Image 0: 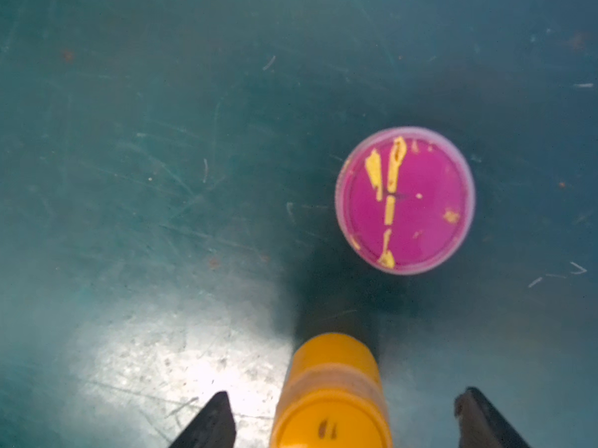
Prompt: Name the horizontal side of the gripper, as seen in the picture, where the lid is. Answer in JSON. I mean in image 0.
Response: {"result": "right"}

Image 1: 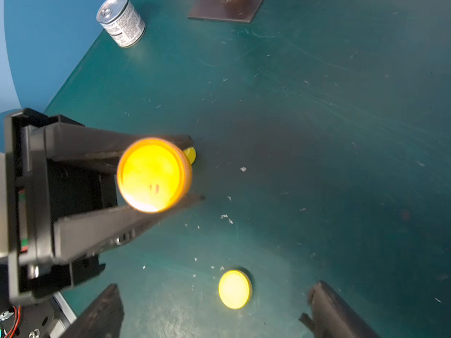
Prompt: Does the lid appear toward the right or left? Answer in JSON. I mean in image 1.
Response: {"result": "left"}

